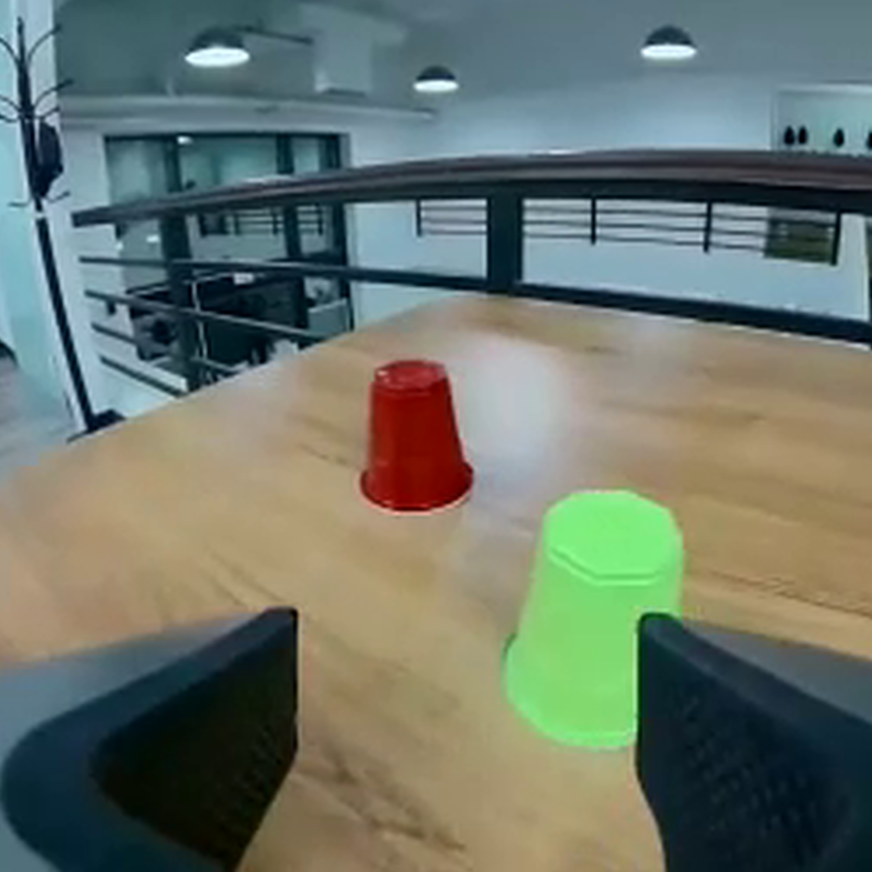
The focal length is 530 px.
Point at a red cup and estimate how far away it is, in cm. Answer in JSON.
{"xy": [414, 467], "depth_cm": 30.3}
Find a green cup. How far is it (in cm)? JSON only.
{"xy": [611, 551], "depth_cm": 16.2}
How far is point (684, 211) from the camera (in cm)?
588.8
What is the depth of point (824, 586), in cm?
22.7
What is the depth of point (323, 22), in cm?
440.6
